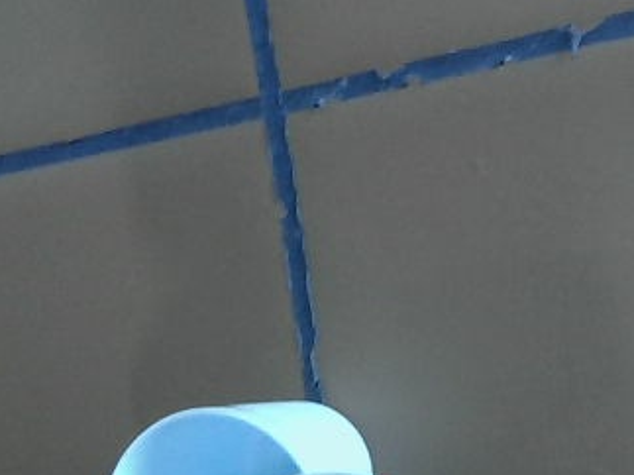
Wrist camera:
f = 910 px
### What depth would a depth sensor at the camera report for the spot at (585, 228)? Answer in centimeters.
33.3 centimeters

### What's the z-distance of the spot at (228, 154) from the camera? Answer in centimeters.
38.4 centimeters

### From the camera's point of view, how much farther is the spot at (36, 352) than the spot at (519, 326)? Answer in centimeters.
7.2 centimeters

### Give an estimate of the distance between the spot at (585, 228) and the spot at (22, 417). Answer in centimeters.
25.7 centimeters

### Tell me how far into the scene the spot at (519, 277) sits, measured from the camera. Answer in centimeters.
34.1 centimeters

### Camera distance of the spot at (22, 417)? Answer in centimeters.
41.5 centimeters

### Based on this photo, what's the distance between the spot at (519, 326) and the spot at (519, 277)? Answer in centimeters.
1.9 centimeters

### From the camera, how far is the spot at (156, 289)? Answer in centimeters.
39.4 centimeters

